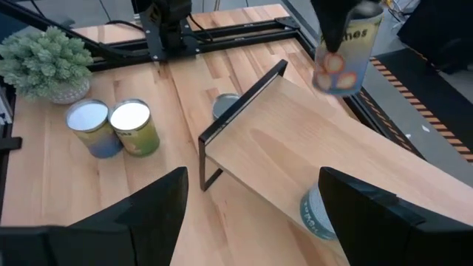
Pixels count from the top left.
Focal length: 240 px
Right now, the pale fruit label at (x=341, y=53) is 24.0cm from the gripper tips.
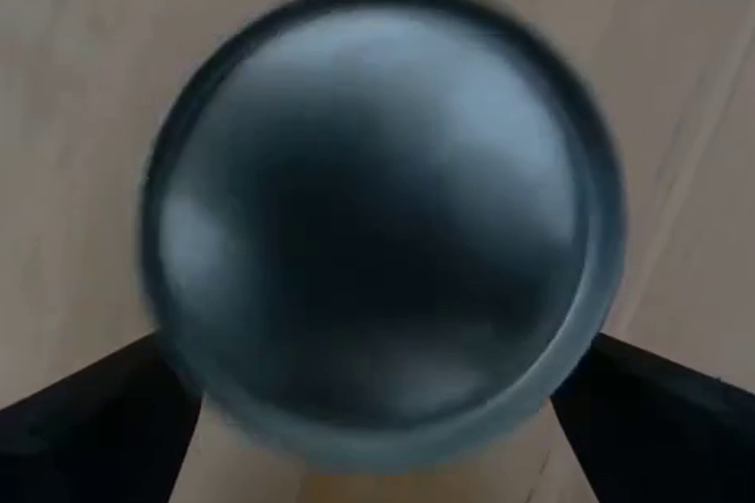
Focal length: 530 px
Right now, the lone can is 4.1cm from the gripper tips.
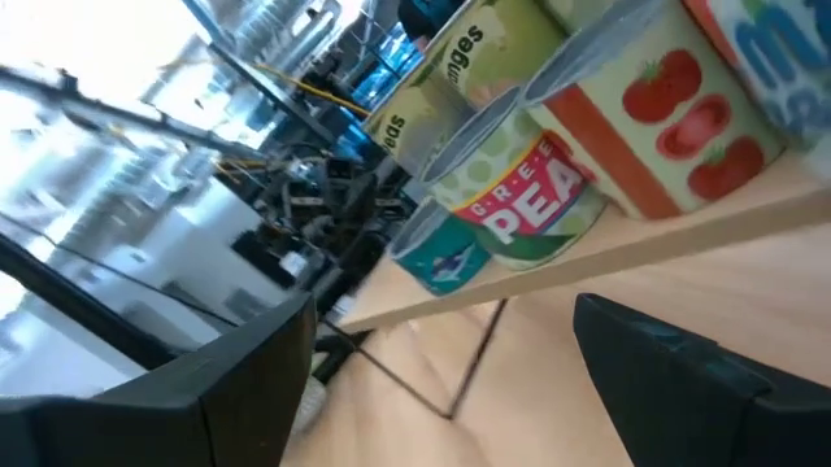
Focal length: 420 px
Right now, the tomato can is 8.0cm from the gripper tips.
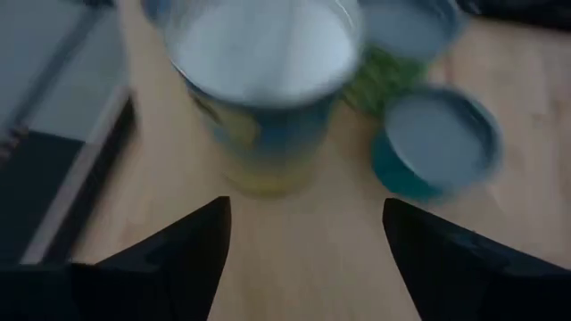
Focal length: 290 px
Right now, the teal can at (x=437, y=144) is 9.6cm from the gripper tips.
